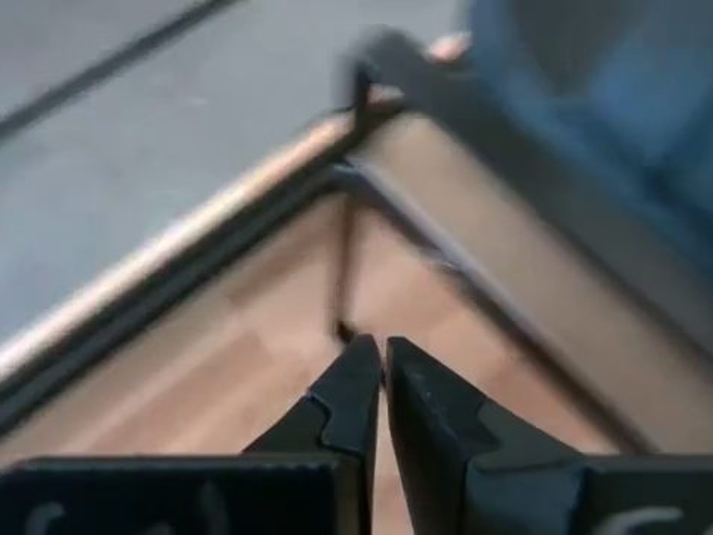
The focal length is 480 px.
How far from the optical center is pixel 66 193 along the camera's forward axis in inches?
48.15

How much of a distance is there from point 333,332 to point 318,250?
4.6cm

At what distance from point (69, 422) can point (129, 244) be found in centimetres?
104.0

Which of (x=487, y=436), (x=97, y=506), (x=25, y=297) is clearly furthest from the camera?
(x=25, y=297)

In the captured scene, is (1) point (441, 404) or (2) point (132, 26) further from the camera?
(2) point (132, 26)

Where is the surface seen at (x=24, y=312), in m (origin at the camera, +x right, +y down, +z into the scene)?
(-0.782, 0.106, 1.093)

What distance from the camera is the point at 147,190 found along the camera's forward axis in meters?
1.231

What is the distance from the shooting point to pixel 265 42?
1.454 metres

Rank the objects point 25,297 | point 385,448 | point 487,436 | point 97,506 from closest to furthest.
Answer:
point 97,506, point 487,436, point 385,448, point 25,297

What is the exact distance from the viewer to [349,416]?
0.068 m

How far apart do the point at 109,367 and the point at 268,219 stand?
110mm

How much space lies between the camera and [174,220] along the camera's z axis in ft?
3.912

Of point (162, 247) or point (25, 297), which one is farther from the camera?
point (25, 297)

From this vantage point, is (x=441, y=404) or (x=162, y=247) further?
(x=162, y=247)

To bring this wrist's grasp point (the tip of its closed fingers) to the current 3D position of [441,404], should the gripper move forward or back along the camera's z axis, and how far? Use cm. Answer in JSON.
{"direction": "back", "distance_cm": 3.8}

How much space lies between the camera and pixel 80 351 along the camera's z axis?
22.7cm

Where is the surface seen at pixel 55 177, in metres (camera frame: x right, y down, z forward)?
(-0.802, -0.240, 1.244)

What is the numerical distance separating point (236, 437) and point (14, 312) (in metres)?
1.146

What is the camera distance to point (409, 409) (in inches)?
3.19

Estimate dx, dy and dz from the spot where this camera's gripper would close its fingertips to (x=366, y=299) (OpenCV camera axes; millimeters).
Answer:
(-1, -3, 145)

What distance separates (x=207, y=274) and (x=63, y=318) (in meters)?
0.073

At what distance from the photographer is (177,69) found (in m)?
1.402

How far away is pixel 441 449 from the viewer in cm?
6.6

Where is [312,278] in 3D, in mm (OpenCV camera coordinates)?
(-24, 6, 257)

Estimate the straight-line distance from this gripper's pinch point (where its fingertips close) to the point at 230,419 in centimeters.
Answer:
14.7

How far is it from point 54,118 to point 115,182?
0.304 metres

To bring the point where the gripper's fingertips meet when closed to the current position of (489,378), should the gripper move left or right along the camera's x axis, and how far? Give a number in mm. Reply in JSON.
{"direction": "right", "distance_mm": 60}
